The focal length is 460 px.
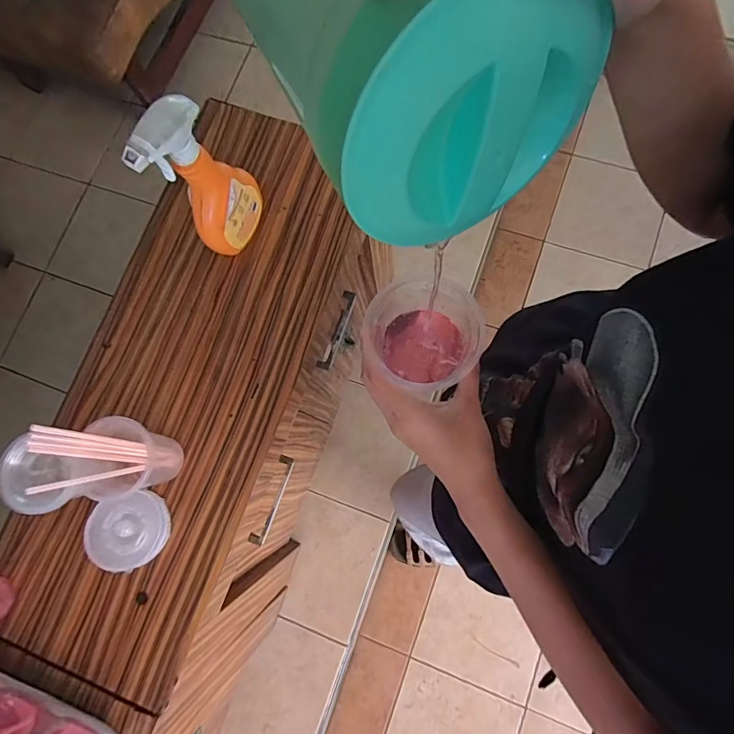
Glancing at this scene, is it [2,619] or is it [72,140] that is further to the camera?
[72,140]

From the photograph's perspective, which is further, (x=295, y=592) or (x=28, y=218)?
(x=28, y=218)

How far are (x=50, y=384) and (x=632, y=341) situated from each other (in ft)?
4.65

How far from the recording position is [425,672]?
1.14 m

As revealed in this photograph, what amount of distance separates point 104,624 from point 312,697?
2.197 feet

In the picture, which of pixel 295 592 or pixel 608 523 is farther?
pixel 295 592

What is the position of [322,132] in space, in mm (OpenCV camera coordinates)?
(-19, -99, 195)

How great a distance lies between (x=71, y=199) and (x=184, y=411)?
109.8cm

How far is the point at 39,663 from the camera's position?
568mm

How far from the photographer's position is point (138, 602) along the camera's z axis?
58.2cm

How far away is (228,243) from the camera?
62.7 centimetres

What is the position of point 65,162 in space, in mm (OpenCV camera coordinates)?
(-865, -586, 1332)

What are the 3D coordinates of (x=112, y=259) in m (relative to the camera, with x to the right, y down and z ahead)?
(-0.713, -0.301, 1.302)

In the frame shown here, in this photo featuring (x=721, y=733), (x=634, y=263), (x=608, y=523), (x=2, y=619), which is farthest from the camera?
(x=634, y=263)

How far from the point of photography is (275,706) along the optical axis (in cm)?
105.5

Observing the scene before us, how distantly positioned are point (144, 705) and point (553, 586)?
530 millimetres

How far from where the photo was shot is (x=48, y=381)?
4.127 ft

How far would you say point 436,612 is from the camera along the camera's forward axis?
1165mm

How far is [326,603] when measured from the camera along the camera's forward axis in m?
1.11

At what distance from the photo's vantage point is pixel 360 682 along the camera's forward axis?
114.4cm

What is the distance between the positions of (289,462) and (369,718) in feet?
2.66

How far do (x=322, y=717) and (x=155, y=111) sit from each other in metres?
1.22

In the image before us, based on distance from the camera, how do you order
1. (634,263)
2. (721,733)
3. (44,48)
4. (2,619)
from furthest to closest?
(634,263) > (44,48) > (2,619) > (721,733)
